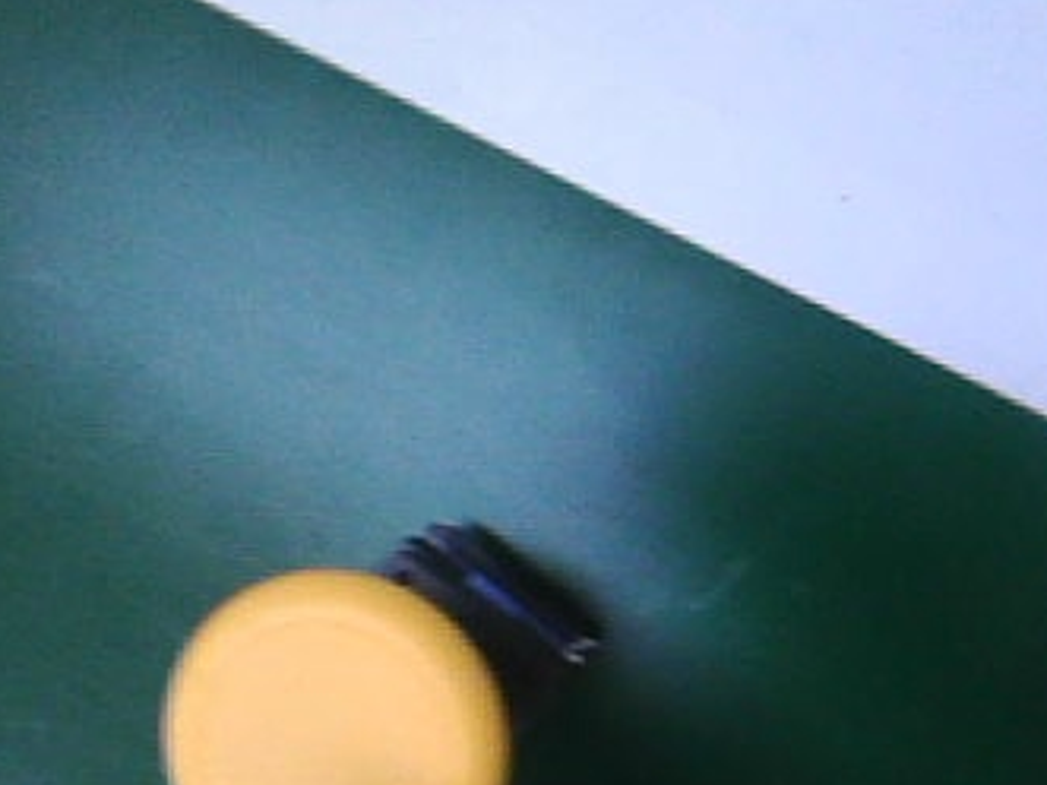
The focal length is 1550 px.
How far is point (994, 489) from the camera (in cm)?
23.1
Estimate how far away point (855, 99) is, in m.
0.298
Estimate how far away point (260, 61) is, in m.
0.239
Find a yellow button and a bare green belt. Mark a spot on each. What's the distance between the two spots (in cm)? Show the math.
Yellow button: pixel (330, 726), depth ≈ 16.2 cm
Bare green belt: pixel (30, 308), depth ≈ 24.7 cm
Offset in the image plane ≈ 8.3 cm
Depth offset = 24.7 - 16.2 = 8.5 cm
Straight-line distance = √(offset in the image plane² + depth offset²) = √(8.3² + 8.5²) = 11.9 cm
